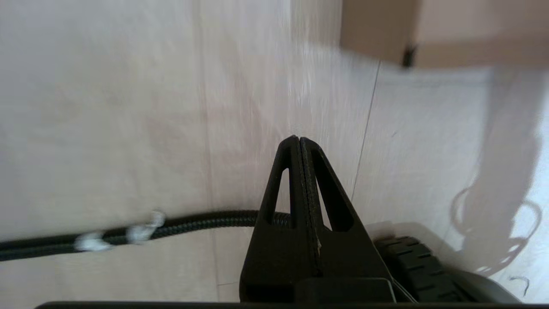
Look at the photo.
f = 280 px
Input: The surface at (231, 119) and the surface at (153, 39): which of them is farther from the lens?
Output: The surface at (231, 119)
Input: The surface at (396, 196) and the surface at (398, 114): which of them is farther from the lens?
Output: The surface at (396, 196)
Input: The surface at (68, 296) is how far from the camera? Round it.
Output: ~37 centimeters
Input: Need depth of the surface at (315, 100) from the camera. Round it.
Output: ~34 centimeters
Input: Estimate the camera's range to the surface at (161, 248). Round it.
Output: ~38 centimeters
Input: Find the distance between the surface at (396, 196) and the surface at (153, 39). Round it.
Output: ~39 centimeters
